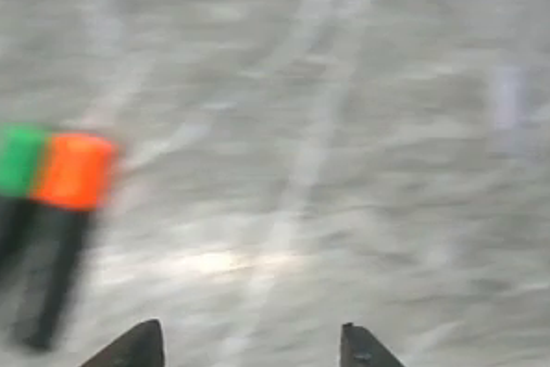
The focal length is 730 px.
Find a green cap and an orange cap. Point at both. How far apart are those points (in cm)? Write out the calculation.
Green cap: pixel (13, 158), depth ≈ 34.9 cm
Orange cap: pixel (80, 158), depth ≈ 34.0 cm
Difference in the image plane ≈ 3.5 cm
Depth difference = 34.9 - 34.0 = 0.9 cm
Total distance = sqrt(difference in the image plane^2 + depth difference^2) = sqrt(3.5^2 + 0.9^2) = 3.6 cm
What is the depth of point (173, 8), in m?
0.355
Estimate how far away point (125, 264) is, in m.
0.347
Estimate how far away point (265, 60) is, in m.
0.342
